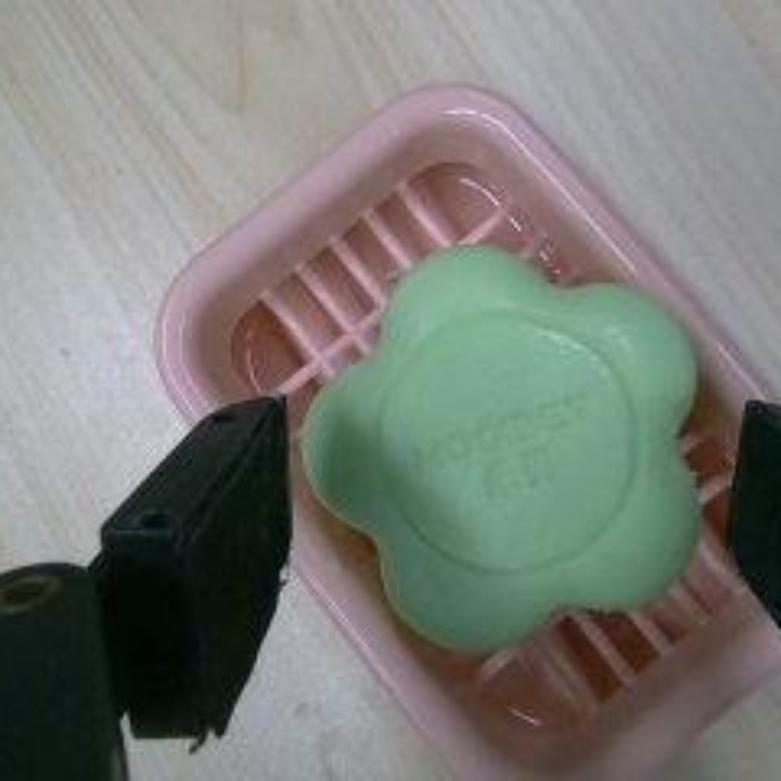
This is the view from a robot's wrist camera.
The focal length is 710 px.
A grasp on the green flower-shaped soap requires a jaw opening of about 2.3in.
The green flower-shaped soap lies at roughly 4.1in from the camera.
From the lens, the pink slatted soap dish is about 5.3in away.
